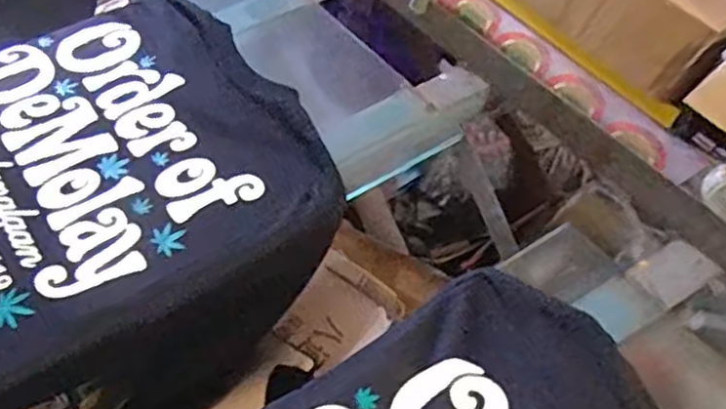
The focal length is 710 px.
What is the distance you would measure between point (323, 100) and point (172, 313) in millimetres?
421

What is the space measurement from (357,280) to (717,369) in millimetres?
880

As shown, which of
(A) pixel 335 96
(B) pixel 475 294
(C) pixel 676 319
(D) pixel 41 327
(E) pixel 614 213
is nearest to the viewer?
(D) pixel 41 327

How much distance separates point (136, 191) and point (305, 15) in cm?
38.1

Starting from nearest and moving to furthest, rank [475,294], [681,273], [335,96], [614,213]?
1. [475,294]
2. [681,273]
3. [335,96]
4. [614,213]

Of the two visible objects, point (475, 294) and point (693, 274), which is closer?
point (475, 294)

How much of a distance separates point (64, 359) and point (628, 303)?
53.0 centimetres

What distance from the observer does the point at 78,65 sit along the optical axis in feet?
2.704

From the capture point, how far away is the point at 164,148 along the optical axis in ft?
2.478

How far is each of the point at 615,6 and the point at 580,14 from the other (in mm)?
36

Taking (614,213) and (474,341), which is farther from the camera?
(614,213)

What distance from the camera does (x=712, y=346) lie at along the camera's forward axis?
157.1 centimetres

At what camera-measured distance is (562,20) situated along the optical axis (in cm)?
86.4

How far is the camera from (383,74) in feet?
3.187

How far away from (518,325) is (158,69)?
490mm

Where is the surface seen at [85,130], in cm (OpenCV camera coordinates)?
(-31.4, -8.4, 75.7)

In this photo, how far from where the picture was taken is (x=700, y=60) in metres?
0.796

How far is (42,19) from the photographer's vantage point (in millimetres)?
1012

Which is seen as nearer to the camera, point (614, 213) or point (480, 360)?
point (480, 360)

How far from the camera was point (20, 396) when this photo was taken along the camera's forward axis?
0.608 metres

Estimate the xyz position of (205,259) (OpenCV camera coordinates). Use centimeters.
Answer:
(-15.5, 5.4, 67.9)

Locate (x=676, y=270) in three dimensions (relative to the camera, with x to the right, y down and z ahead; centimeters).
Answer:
(29.8, 6.4, 77.8)

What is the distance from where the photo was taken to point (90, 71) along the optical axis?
0.816 metres
